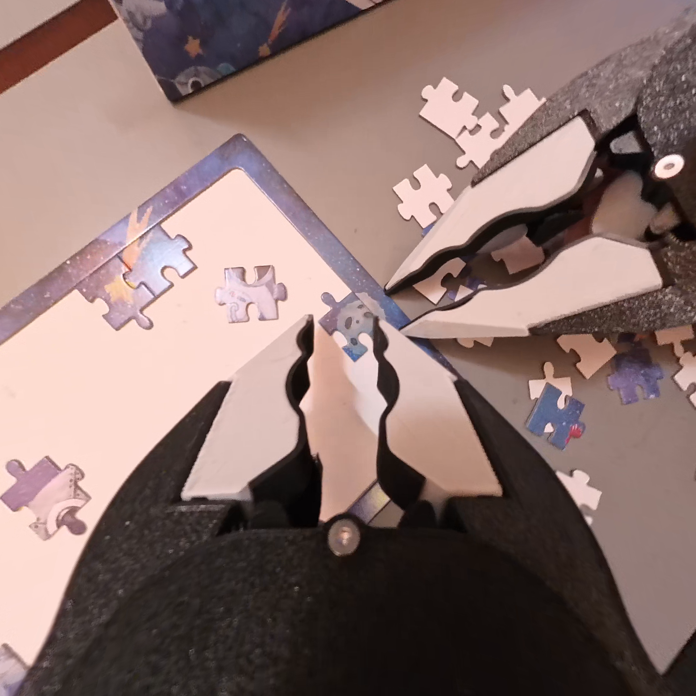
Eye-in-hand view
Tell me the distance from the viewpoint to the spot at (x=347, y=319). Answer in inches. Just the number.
6.7
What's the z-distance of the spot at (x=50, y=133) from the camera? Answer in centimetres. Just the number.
16.0
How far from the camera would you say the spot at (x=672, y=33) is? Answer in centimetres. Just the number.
9.0
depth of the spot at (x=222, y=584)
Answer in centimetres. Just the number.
4.6
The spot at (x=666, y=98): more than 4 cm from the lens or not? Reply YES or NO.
YES
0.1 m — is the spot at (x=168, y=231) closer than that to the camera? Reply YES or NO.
NO
